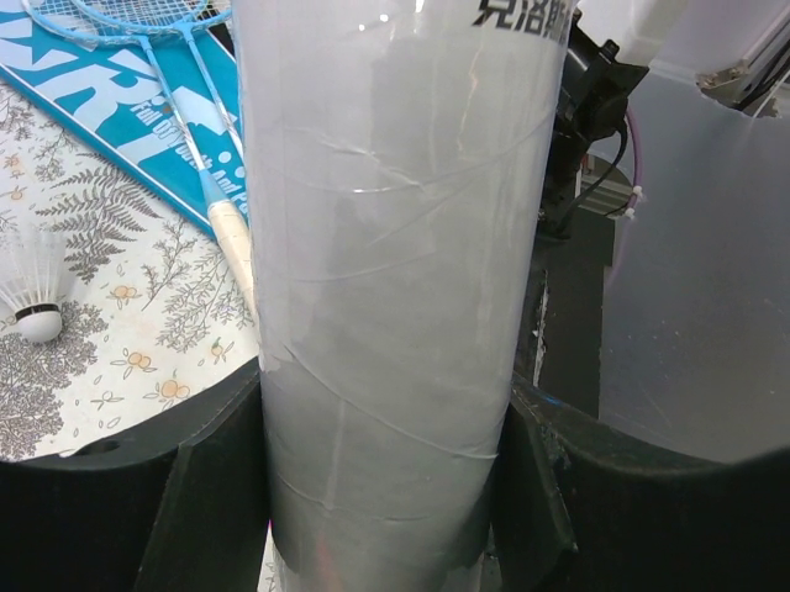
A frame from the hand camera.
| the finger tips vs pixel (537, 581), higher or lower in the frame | higher |
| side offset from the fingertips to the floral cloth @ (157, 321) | 6.9 in to the left |
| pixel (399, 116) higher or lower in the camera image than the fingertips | higher |
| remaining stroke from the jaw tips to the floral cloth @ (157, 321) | 5.6 in |
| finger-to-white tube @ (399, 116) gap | 3.7 in |
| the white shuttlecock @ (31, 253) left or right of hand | left |
